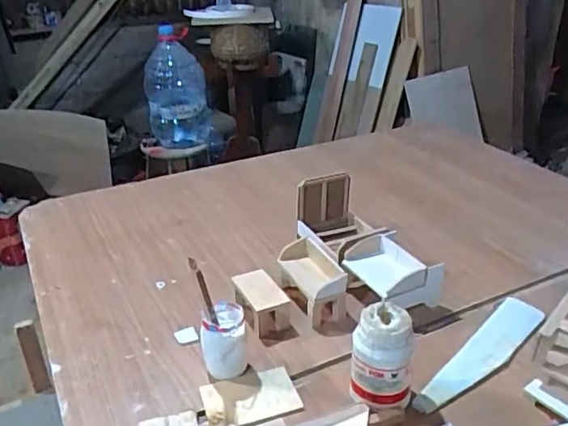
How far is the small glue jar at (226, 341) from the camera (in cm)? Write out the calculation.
Opposite edges: (221, 301), (225, 379)
True size ≈ 11.0 cm
Size in pixels = √((225 − 221)² + (379 − 301)²) = 78 px
Focal length ≈ 560 px
Depth = focal length × true size ÷ size in pixels = 560 × 11.0 ÷ 78 = 79.0 cm
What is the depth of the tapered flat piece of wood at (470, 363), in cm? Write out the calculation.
Opposite edges: (528, 303), (426, 414)
True size ≈ 22.1 cm
Size in pixels = √((528 − 426)² + (414 − 303)²) = 151 px
Depth = focal length × true size ÷ size in pixels = 560 × 22.1 ÷ 151 = 82.0 cm
